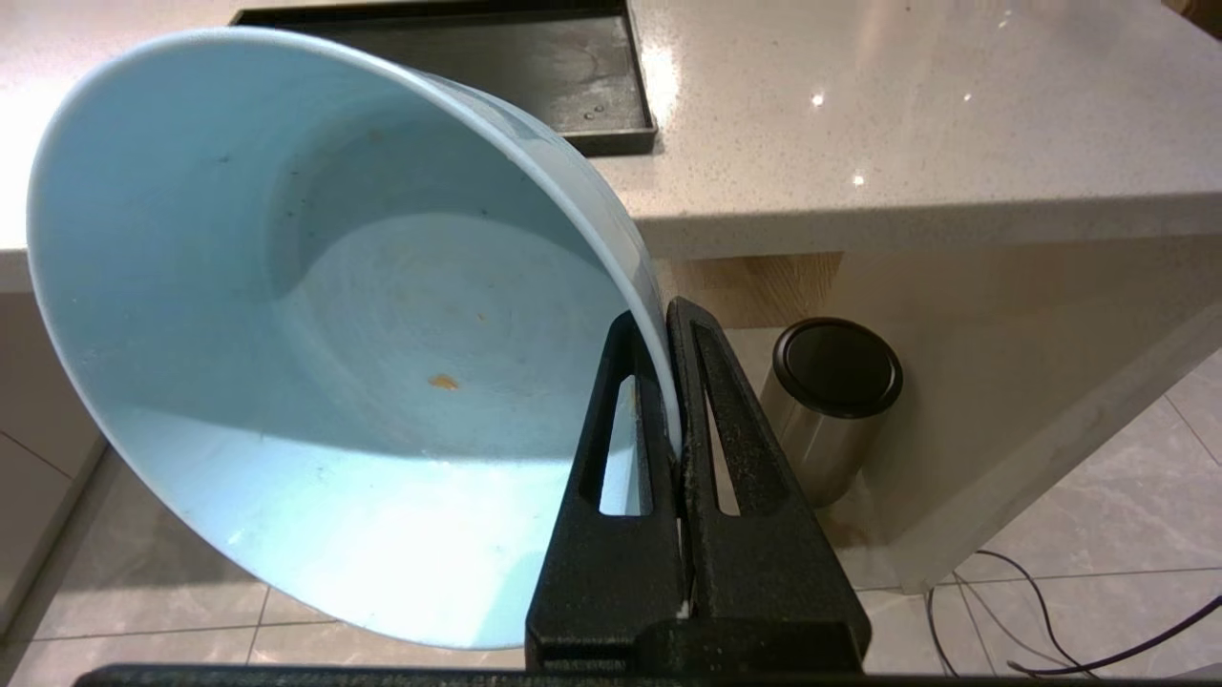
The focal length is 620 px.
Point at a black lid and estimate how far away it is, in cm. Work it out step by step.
Position in the image: (837, 370)
Edges: (775, 345), (900, 390)
Apparent size = √((900 - 775)² + (390 - 345)²) = 133 px
Actual size ≈ 20.2 cm
Distance from the camera = focal length · actual size / apparent size = 620 · 20.2 / 133 = 94.2 cm
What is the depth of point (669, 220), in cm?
39.0
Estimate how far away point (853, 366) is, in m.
0.98
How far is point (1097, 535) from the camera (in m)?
1.12
